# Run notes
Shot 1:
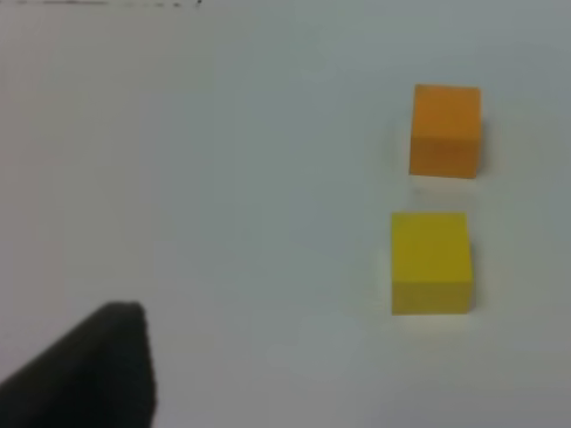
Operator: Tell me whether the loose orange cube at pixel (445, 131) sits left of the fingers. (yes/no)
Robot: No.
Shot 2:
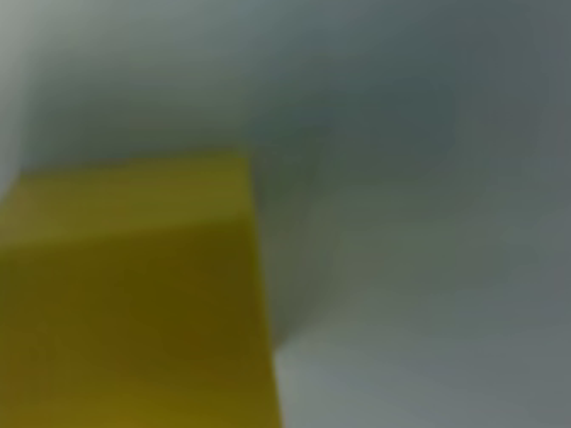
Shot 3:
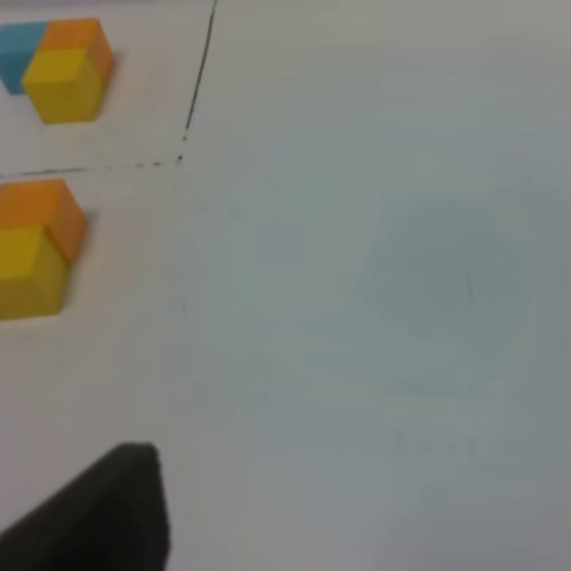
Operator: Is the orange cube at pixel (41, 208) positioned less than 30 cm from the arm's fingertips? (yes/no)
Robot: No.
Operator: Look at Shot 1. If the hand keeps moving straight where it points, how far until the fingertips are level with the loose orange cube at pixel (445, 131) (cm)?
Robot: Roughly 27.7 cm.
